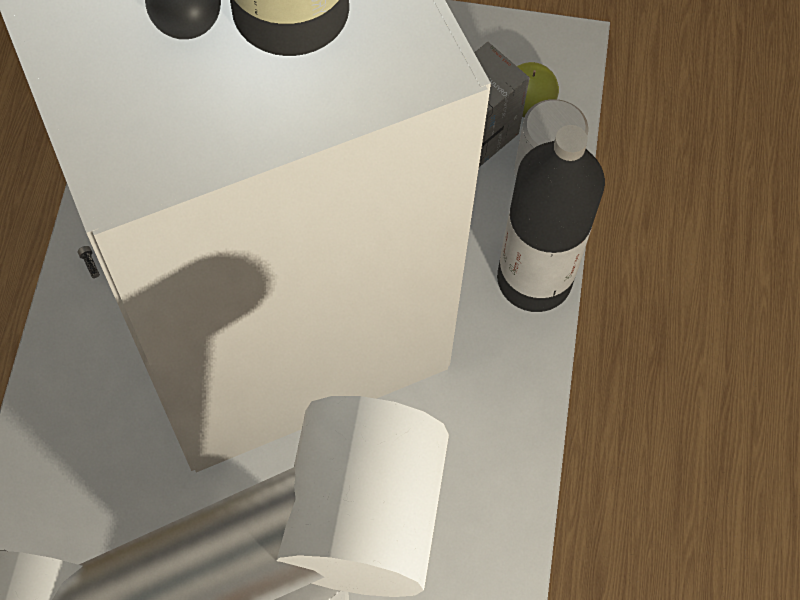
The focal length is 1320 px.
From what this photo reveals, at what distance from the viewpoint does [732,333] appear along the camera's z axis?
8.169 ft

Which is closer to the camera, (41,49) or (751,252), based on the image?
(41,49)

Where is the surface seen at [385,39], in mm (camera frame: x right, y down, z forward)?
(-11, -193, 978)

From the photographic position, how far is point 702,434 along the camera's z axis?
7.900 ft

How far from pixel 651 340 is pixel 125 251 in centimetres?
167.8

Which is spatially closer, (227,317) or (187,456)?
(227,317)

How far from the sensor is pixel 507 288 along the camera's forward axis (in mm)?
1497

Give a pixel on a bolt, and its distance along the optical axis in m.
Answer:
(88, 260), 1.516 m

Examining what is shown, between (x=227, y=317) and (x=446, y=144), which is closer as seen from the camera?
(x=446, y=144)

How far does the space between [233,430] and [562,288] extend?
1.300 ft

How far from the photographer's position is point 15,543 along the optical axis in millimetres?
1395

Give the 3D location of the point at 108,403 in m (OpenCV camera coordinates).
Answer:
(-0.322, 0.114, 1.460)

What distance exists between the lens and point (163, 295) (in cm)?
103.1

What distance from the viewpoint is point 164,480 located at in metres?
1.426

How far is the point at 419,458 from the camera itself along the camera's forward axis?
35.29 inches

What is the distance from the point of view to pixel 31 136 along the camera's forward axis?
8.647 feet

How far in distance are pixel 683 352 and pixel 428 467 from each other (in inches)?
64.97

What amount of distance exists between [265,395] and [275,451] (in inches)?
5.68
